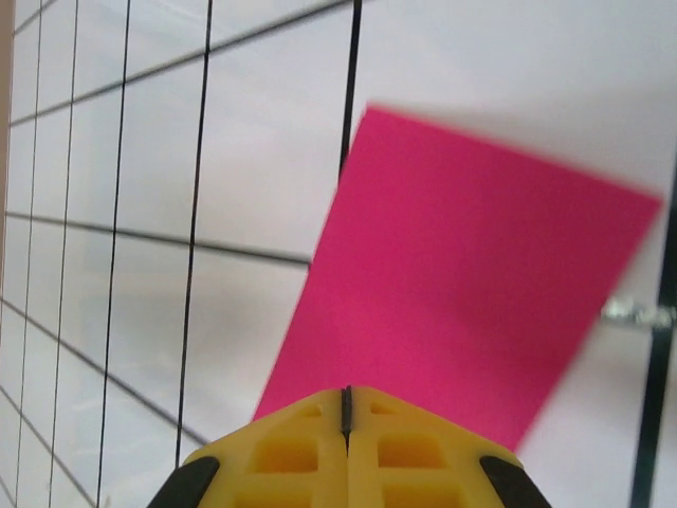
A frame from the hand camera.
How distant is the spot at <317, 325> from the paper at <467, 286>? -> 6.2 cm or so.
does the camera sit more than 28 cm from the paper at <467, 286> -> no
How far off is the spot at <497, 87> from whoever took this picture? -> It's about 11.9 cm away.
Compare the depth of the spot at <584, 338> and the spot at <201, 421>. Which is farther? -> Looks like the spot at <201, 421>.
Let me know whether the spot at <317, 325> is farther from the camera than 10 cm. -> yes
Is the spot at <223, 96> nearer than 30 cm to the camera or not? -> yes
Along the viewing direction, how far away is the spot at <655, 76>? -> It's about 9.6 cm away.
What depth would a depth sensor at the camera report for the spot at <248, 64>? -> Depth: 19.4 cm.
